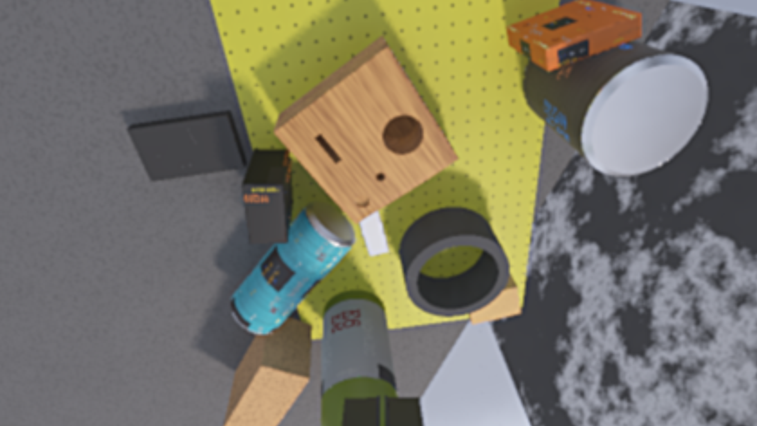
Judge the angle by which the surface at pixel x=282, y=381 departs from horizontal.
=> 2°
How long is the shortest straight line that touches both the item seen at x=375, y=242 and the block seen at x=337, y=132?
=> 0.3 in
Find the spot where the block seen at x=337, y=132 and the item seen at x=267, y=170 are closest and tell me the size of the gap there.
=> 0.5 in
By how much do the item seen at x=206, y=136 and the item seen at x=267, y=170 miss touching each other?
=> 0.3 in
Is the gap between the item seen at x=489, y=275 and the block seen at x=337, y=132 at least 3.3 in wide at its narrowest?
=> no
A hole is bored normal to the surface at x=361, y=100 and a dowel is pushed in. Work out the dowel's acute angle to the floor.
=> 90°
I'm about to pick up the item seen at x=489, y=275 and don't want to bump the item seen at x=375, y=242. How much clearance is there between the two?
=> 0.4 in
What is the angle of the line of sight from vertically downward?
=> 32°
